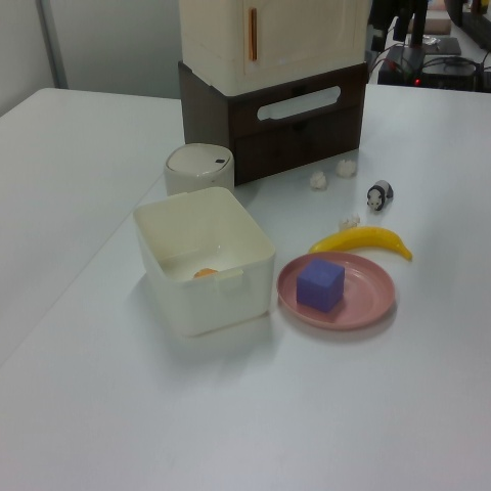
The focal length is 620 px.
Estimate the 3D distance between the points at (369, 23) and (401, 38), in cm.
12.6
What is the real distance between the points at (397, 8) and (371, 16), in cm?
4.6
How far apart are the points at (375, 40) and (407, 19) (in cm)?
10.6
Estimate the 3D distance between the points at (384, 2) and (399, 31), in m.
0.132
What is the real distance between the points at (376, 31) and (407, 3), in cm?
9.8
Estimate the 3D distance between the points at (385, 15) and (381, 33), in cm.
3.4
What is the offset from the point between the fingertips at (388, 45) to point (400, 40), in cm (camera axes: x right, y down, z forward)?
3.0, -1.8, 2.7
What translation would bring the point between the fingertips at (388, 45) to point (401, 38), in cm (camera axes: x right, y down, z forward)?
3.1, -2.0, 2.4
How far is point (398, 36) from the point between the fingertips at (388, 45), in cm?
4.4
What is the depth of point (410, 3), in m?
1.046
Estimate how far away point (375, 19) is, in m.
1.001
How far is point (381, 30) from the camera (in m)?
1.016
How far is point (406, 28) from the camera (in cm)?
108.9
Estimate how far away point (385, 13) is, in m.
0.987
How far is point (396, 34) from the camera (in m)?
1.104
